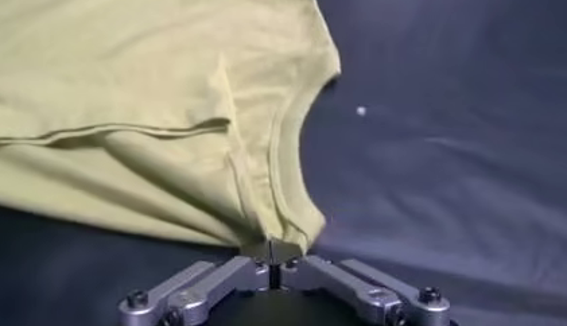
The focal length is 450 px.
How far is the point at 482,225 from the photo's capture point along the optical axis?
0.27m

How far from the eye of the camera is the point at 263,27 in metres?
0.35

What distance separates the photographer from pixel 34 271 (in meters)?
0.23

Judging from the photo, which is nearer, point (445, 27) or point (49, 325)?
point (49, 325)

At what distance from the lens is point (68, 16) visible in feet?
1.08

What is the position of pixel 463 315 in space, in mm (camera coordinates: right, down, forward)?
(91, 78, 237)

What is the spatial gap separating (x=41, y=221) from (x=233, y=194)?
0.377 ft

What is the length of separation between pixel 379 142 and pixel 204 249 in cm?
13.4

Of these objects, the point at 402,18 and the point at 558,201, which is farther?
the point at 402,18

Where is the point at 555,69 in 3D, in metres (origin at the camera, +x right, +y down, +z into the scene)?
(0.207, -0.072, 0.351)

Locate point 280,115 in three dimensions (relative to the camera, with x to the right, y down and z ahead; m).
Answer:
(-0.002, -0.032, 0.298)

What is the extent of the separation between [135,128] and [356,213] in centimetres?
14.4

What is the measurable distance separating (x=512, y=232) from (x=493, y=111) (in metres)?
0.10

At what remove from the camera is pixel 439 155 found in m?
0.30

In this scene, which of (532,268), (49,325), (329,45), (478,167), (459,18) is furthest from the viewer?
(459,18)

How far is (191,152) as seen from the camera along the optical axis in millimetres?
272

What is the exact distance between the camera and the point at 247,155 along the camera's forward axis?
282 millimetres

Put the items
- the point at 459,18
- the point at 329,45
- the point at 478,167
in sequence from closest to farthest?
the point at 478,167 < the point at 329,45 < the point at 459,18

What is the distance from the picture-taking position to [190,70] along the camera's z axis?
30.0 centimetres

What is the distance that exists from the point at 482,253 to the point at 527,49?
0.639ft

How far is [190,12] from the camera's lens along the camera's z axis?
1.151 ft

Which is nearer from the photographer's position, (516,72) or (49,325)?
(49,325)

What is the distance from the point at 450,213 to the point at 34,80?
28.0 centimetres
